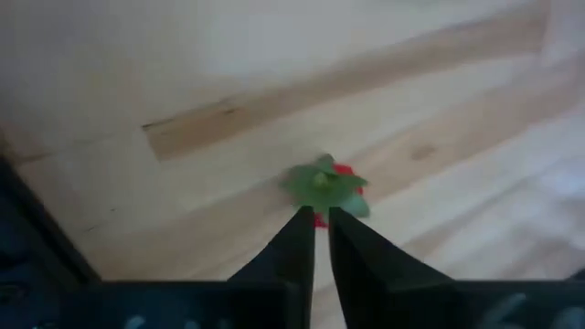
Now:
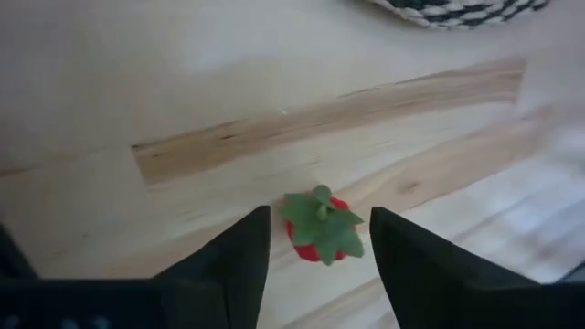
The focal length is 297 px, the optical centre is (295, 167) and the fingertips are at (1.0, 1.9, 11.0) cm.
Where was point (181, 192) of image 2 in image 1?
[193, 167]
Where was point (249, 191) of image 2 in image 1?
[257, 163]
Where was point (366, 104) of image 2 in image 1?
[366, 68]
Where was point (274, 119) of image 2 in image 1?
[273, 90]
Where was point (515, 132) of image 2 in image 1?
[541, 85]
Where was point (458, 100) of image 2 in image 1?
[470, 56]
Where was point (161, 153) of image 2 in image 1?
[170, 131]
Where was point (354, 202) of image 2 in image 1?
[364, 171]
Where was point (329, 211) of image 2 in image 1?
[330, 178]
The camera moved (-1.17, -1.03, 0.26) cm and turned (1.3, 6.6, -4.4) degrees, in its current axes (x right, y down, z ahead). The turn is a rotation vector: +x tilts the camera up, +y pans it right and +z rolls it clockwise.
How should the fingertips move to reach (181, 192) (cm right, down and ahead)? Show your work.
In image 1: (193, 167)
Lens distortion: small
Without the rotation = (193, 167) rotated by (-1.3, -6.6, 4.4) degrees = (153, 164)
Shift in x = 153 - 181 = -28 px
Pixels from centre = 153 - 295 = -142 px
Depth = (focal length * move right - pixels from centre * move ahead) / shift = (297 * (-1.17) - (-142) * 0.26) / (-28) = (-347.49 - (-36.92)) / (-28) = -310.57 / (-28) = 11.1 cm
Right of the camera = (x - centre x) * depth / focal length = (181 - 295) * 11.1 / 297 = -4.3 cm
Down from the camera = (y - centre y) * depth / focal length = (192 - 167) * 11.1 / 297 = 0.9 cm
From the fingertips = (right, down, depth) - fingertips = (-4.3, 0.9, 11.1) - (1.0, 1.9, 11.0) = (-5.3, -1.0, 0.1) cm
Would the fingertips close on that exact spot? no
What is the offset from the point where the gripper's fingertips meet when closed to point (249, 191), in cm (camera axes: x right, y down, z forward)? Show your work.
In image 1: (257, 163)
Lens distortion: small
Without the rotation = (257, 163) rotated by (-1.3, -6.6, 4.4) degrees = (222, 165)
Shift in x = 222 - 249 = -27 px
Pixels from centre = 222 - 295 = -73 px
Depth = (focal length * move right - pixels from centre * move ahead) / shift = (297 * (-1.17) - (-73) * 0.26) / (-27) = (-347.49 - (-18.98)) / (-27) = -328.51 / (-27) = 12.2 cm
Right of the camera = (x - centre x) * depth / focal length = (249 - 295) * 12.2 / 297 = -1.9 cm
Down from the camera = (y - centre y) * depth / focal length = (191 - 167) * 12.2 / 297 = 1.0 cm
From the fingertips = (right, down, depth) - fingertips = (-1.9, 1.0, 12.2) - (1.0, 1.9, 11.0) = (-2.9, -0.9, 1.2) cm
Would the fingertips close on that exact spot? maybe
